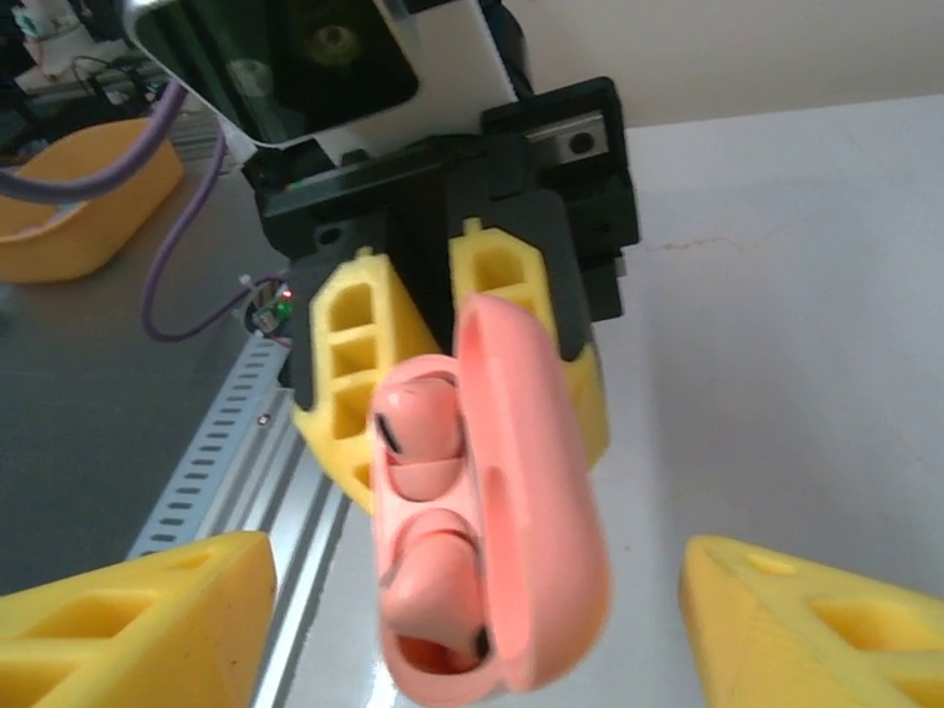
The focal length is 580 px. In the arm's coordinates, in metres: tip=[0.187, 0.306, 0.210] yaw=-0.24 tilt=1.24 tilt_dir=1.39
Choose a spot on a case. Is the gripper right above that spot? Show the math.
Case: pixel (553, 502)
Spot straight below the gripper: (477, 561)
Offset right in the picture ~ 0.014 m
Offset up in the picture ~ -0.003 m
Picture right, in the arm's axes = (cos(yaw), sin(yaw)) = (cos(-0.24), sin(-0.24)) = (0.971, -0.238)
Picture up, in the arm's axes = (-sin(yaw), cos(yaw)) = (0.238, 0.971)
Move = offset right * picture right + offset up * picture up = 0.014 * (0.971, -0.238) + (-0.003) * (0.238, 0.971) = (0.013, -0.006) m
Target = tip + move = (0.187, 0.306) + (0.013, -0.006) = (0.200, 0.300) m
Length of the move = sqrt(0.013**2 + (-0.006)**2) = 0.014 m
Lined up (within 0.02 m)? 0.014 < 0.02, so yes
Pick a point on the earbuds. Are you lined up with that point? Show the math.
Earbuds: pixel (421, 421)
Spot straight below the gripper: (477, 561)
Offset right in the picture ~ -0.007 m
Offset up in the picture ~ 0.020 m
Picture right, in the arm's axes = (cos(yaw), sin(yaw)) = (cos(-0.24), sin(-0.24)) = (0.971, -0.238)
Picture up, in the arm's axes = (-sin(yaw), cos(yaw)) = (0.238, 0.971)
Move = offset right * picture right + offset up * picture up = -0.007 * (0.971, -0.238) + 0.020 * (0.238, 0.971) = (-0.002, 0.021) m
Target = tip + move = (0.187, 0.306) + (-0.002, 0.021) = (0.185, 0.327) m
Length of the move = sqrt((-0.002)**2 + 0.021**2) = 0.021 m
Lined up (within 0.02 m)? 0.021 >= 0.02, so no
